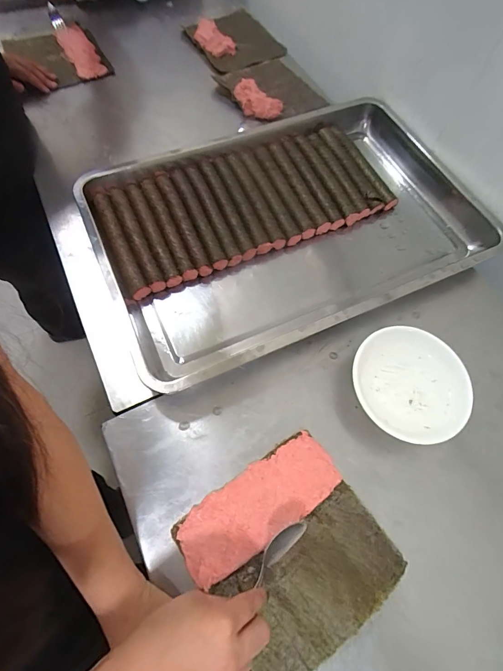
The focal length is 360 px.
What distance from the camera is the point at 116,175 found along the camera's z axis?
0.578m

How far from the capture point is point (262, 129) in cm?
60.7

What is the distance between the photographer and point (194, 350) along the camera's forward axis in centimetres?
49.5

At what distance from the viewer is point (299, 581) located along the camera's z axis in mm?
388

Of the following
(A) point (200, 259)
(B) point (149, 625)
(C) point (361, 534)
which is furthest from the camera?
(A) point (200, 259)

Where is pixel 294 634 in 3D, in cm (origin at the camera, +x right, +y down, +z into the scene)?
(4.4, 30.2, 37.5)

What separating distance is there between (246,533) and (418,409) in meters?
0.258

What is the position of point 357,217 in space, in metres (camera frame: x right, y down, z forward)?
(0.171, -0.193, 0.578)

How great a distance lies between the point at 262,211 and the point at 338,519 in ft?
1.452

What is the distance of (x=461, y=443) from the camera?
1.518 feet

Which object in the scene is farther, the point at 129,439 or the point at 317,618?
the point at 129,439

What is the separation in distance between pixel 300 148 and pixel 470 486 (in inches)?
22.44

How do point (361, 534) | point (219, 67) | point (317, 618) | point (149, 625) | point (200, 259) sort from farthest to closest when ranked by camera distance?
1. point (219, 67)
2. point (200, 259)
3. point (361, 534)
4. point (317, 618)
5. point (149, 625)

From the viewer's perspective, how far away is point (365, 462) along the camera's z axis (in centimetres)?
44.7

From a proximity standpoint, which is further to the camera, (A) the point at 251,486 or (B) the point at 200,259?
(B) the point at 200,259

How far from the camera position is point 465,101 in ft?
2.186

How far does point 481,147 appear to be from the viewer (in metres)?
0.810

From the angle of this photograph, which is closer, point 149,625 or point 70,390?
point 149,625

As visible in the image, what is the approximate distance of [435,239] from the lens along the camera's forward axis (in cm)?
58.5

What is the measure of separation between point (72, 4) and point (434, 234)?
3.308 ft

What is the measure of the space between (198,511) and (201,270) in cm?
31.4

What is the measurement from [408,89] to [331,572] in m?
0.776

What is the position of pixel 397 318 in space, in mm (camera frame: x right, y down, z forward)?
(216, -26, 534)
